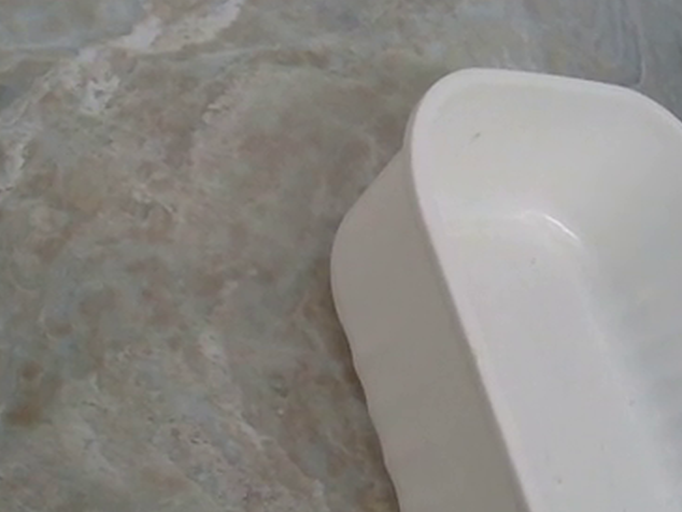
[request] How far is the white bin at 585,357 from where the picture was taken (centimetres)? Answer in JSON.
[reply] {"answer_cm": 29.1}
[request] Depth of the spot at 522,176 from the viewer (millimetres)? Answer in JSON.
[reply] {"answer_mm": 282}
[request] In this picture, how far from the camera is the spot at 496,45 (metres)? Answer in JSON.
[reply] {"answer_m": 0.361}
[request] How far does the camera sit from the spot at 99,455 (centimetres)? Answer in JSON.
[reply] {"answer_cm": 17.8}
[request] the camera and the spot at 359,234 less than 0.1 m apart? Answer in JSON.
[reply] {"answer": false}
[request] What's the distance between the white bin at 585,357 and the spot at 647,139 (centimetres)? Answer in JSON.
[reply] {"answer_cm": 8.7}
